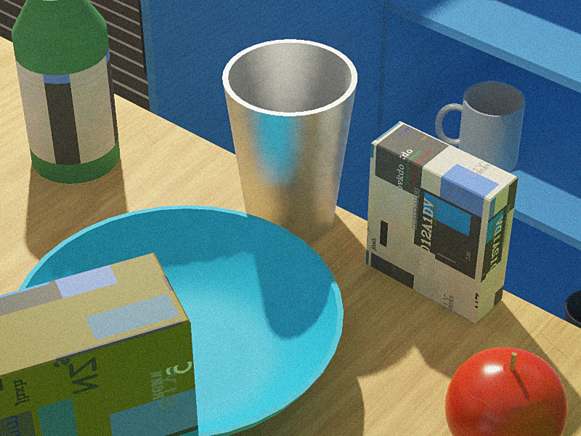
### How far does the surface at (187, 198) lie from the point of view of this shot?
about 83 cm

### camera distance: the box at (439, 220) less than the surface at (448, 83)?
yep

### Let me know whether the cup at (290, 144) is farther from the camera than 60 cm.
yep

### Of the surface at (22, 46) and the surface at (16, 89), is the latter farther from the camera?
yep

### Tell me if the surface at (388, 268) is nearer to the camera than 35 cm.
nope

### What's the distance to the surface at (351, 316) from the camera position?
about 75 cm

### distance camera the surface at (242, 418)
about 68 cm

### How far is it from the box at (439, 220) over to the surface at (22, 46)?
about 26 cm

